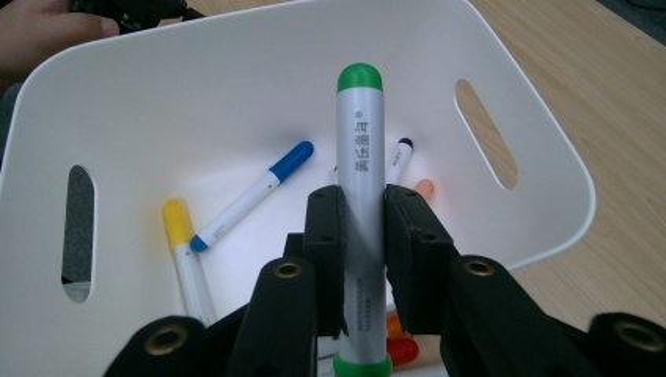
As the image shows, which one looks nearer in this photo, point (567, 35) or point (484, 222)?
point (484, 222)

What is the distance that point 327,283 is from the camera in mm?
79

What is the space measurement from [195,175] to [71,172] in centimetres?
10.5

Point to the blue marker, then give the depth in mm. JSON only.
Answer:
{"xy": [255, 192], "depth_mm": 293}

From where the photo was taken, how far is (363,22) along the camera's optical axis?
228 mm

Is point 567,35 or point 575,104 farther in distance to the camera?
point 567,35

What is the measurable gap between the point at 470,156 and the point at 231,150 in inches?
7.59

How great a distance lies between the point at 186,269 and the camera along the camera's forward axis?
0.865 ft

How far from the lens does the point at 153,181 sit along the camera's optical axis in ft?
0.908

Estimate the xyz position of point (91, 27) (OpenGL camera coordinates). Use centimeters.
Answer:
(-19.3, 12.9, -27.2)

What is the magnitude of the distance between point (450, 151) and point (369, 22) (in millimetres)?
111

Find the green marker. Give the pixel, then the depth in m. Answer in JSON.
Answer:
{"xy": [358, 195], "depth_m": 0.108}

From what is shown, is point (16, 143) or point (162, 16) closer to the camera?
point (16, 143)

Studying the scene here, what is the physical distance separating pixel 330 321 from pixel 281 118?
0.226 m

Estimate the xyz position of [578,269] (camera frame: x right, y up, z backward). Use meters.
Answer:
(0.202, -0.067, -0.278)

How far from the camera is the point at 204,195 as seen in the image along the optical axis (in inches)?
11.85

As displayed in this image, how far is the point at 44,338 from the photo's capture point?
0.153m

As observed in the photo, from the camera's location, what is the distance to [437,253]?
7.7 centimetres

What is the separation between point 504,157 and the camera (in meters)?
0.326
